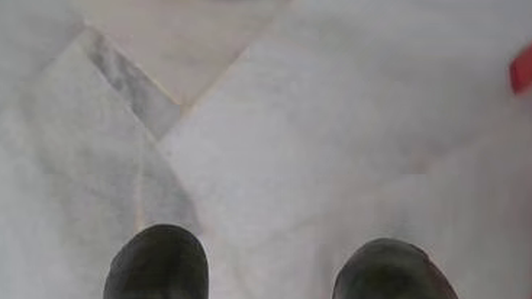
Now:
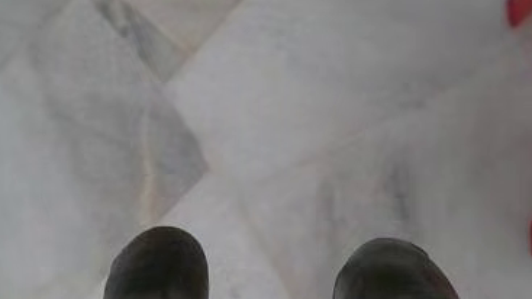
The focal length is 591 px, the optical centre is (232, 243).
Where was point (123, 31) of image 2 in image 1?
[117, 83]
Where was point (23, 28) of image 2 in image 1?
[16, 78]
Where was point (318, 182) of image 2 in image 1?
[314, 248]
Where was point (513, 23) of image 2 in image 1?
[516, 90]
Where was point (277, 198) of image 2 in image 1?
[272, 263]
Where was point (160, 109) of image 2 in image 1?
[153, 167]
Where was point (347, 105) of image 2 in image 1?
[345, 168]
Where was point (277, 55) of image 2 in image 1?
[274, 115]
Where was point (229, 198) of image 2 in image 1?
[223, 262]
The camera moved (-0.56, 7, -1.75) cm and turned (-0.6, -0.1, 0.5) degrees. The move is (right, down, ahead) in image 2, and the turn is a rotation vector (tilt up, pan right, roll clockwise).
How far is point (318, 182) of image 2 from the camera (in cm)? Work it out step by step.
Same point in image 1: (314, 248)
Lens distortion: small
Without the rotation = (314, 248) rotated by (0.6, 0.1, -0.5) degrees = (315, 241)
Disparity in y = 241 - 182 = 59 px
Pixels from centre = 241 - 243 = -2 px
Depth = (focal length × move down - pixels from centre × move ahead) / disparity = (591 × 7 - (-2) × (-1.75)) / 59 = (4137 - 3.5) / 59 = 4133.5 / 59 = 70.1 cm
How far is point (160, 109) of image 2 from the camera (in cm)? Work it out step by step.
Same point in image 1: (153, 167)
Lens distortion: small
Without the rotation = (153, 167) rotated by (0.6, 0.1, -0.5) degrees = (153, 161)
Disparity in y = 161 - 109 = 52 px
Pixels from centre = 161 - 243 = -82 px
Depth = (focal length × move down - pixels from centre × move ahead) / disparity = (591 × 7 - (-82) × (-1.75)) / 52 = (4137 - 143.5) / 52 = 3993.5 / 52 = 76.8 cm
